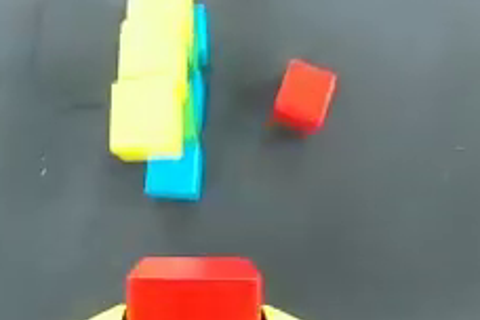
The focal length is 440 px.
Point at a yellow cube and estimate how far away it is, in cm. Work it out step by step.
Location: (142, 125)
Endpoints: (147, 76), (147, 158)
Span in the image = 158 - 76 = 82 px
Physical span ≈ 3.9 cm
Distance = focal length · physical span / span in the image = 440 · 3.9 / 82 = 20.9 cm
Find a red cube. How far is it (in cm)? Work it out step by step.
Location: (306, 87)
Endpoints: (293, 127), (315, 66)
Span in the image = √((315 - 293)² + (127 - 66)²) = 65 px
Physical span ≈ 4.0 cm
Distance = focal length · physical span / span in the image = 440 · 4.0 / 65 = 27.1 cm
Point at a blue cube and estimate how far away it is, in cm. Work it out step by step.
Location: (169, 177)
Endpoints: (146, 172), (201, 172)
Span in the image = 201 - 146 = 55 px
Physical span ≈ 3.2 cm
Distance = focal length · physical span / span in the image = 440 · 3.2 / 55 = 25.6 cm
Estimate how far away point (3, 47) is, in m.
0.322
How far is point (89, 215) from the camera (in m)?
0.290
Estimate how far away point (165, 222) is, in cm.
28.4
